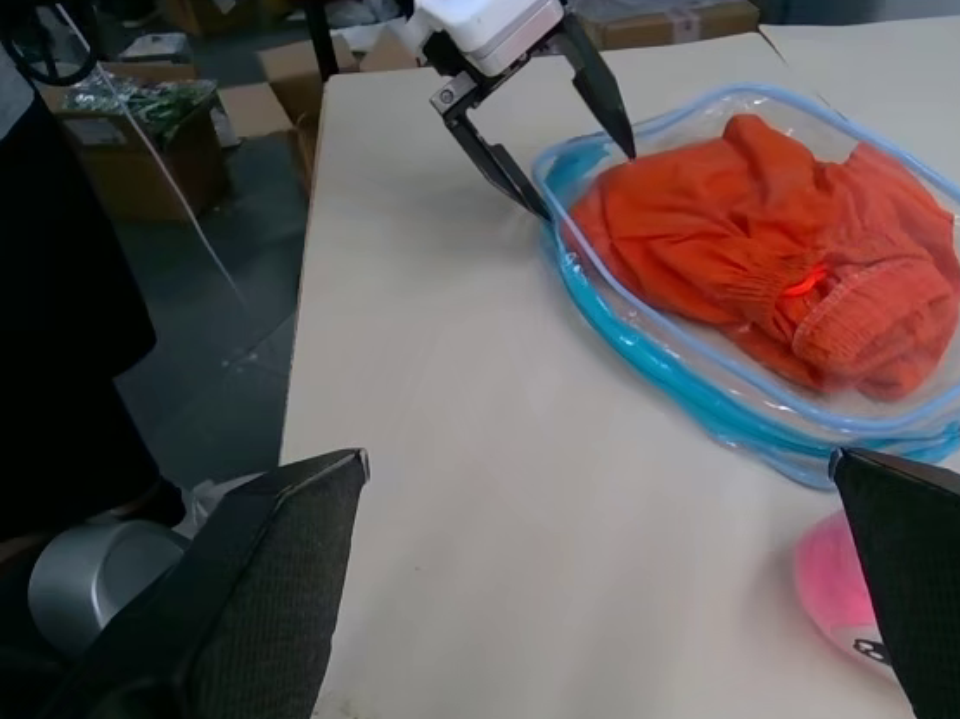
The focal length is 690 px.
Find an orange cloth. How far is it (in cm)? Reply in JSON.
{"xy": [820, 265], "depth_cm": 32.0}
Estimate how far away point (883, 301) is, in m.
0.304
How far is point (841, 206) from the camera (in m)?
0.343
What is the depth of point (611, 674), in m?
0.230
